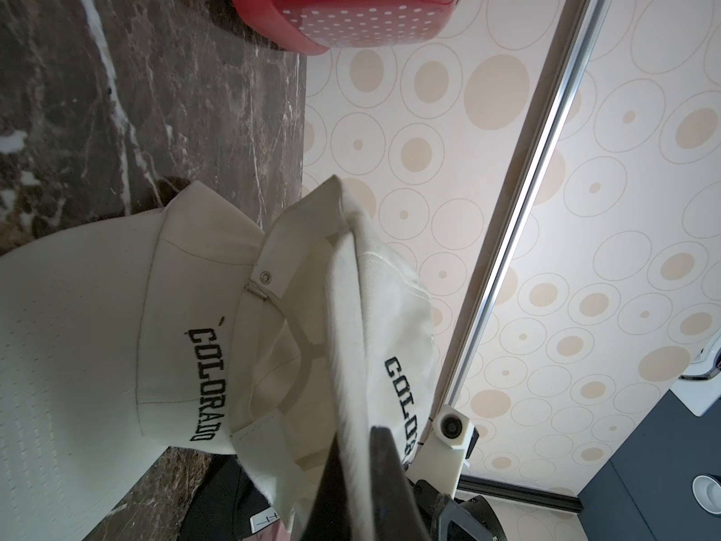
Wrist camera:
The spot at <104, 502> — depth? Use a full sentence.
From where the picture was taken, the spot at <104, 502> is about 183 mm away.
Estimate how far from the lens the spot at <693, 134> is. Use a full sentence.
The picture puts the spot at <693, 134> at a depth of 520 mm.
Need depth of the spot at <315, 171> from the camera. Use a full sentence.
The spot at <315, 171> has a depth from the camera of 604 mm.
